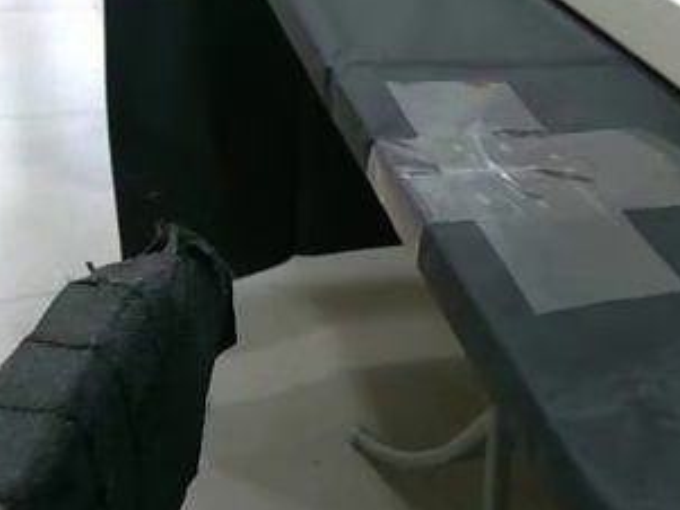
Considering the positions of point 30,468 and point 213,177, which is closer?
point 30,468

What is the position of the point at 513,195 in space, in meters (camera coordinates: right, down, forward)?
(0.060, -0.021, 0.313)

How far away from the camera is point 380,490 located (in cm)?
104.3

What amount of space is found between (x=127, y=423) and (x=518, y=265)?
0.21m

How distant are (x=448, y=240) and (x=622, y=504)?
106 millimetres

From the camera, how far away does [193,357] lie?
9.7 centimetres

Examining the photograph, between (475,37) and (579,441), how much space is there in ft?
0.84

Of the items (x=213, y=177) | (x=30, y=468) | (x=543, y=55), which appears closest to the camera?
(x=30, y=468)

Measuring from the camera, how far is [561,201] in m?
0.31

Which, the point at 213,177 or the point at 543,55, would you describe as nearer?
the point at 543,55

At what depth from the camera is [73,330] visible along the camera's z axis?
0.275ft

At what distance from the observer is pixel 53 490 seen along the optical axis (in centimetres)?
7.0

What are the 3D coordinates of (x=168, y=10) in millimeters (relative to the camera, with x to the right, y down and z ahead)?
(-165, -239, 897)

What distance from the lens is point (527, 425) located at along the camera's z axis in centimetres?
23.7

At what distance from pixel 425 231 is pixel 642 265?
0.229ft

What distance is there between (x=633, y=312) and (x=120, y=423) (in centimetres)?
21.0

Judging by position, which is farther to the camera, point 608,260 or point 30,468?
point 608,260

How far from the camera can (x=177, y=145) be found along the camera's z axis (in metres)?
0.98

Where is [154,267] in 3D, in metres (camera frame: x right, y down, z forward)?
(-0.018, 0.001, 0.093)

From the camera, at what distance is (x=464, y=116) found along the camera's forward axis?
1.179ft

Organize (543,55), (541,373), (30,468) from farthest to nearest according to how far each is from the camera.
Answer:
(543,55), (541,373), (30,468)

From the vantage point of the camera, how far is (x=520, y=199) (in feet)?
1.02

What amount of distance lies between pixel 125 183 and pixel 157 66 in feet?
0.46
